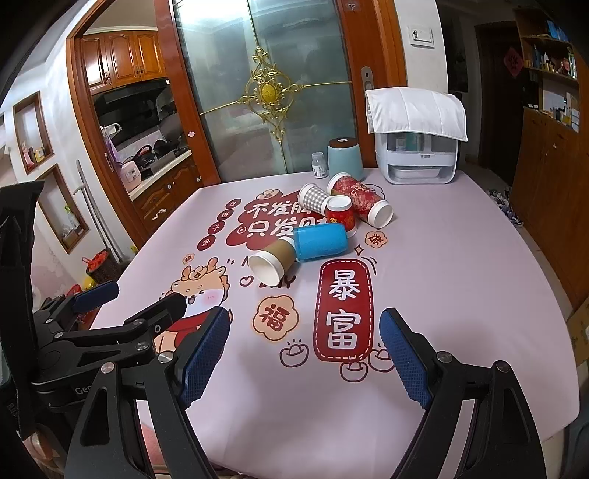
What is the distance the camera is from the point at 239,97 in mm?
694

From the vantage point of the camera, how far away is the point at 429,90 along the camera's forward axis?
1.536 feet

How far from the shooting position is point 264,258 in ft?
1.297

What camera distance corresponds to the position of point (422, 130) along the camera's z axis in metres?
0.493

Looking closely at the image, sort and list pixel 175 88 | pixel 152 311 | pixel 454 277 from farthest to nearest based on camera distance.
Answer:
pixel 175 88 > pixel 454 277 > pixel 152 311

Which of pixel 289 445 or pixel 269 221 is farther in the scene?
pixel 269 221

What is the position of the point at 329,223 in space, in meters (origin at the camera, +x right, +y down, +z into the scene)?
(0.051, -0.061, 0.456)

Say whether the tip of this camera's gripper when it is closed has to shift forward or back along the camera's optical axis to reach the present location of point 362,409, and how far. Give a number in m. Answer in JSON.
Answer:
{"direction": "forward", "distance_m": 0.113}

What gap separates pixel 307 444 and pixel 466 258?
1.479 feet

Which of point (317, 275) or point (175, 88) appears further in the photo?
point (175, 88)

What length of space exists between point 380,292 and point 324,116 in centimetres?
67.2

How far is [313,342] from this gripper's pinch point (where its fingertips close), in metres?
0.229

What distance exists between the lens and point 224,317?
0.370ft

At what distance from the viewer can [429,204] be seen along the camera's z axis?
1.812ft

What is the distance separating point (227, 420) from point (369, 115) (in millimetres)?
873

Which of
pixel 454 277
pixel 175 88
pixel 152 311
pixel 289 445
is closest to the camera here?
pixel 152 311

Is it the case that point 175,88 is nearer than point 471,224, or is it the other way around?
point 471,224

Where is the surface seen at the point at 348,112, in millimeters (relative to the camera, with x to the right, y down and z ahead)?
(159, -514, 703)

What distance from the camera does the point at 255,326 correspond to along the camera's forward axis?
0.371 m

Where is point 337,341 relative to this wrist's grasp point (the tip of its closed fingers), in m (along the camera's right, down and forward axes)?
(0.050, 0.100, 0.198)

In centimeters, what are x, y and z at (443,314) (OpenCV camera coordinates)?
(23.3, 10.2, 32.0)

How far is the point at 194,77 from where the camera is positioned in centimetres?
62.7

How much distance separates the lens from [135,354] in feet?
0.255

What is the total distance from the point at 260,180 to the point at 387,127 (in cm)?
53.0

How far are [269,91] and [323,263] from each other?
0.666 m

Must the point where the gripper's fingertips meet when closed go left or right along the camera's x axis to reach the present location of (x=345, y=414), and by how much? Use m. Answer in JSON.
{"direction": "right", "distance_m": 0.053}
